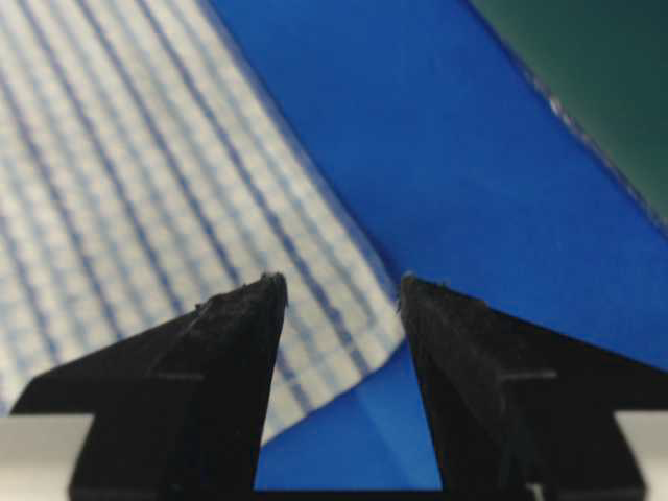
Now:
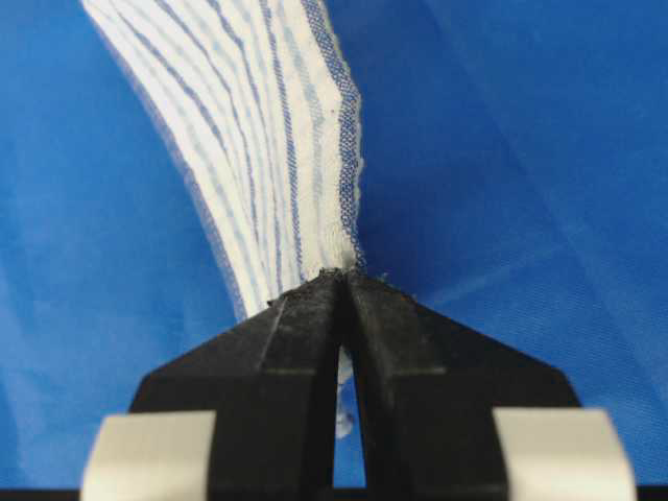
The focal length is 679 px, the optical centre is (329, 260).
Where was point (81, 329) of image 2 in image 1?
out of view
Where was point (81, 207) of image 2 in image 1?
out of view
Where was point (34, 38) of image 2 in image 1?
out of view
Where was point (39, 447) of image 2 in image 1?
out of view
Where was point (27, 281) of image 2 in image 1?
out of view
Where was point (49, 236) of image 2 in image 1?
out of view
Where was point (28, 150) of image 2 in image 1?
out of view
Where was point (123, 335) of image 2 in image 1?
out of view
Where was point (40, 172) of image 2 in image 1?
out of view
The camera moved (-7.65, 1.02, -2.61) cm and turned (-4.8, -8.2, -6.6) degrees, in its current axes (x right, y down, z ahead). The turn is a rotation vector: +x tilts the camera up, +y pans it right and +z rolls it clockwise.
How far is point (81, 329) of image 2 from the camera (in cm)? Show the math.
In image 1: out of view, so can't triangulate
Depth ≈ 32.0 cm
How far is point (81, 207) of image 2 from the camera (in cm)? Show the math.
In image 1: out of view, so can't triangulate
Depth ≈ 34.1 cm
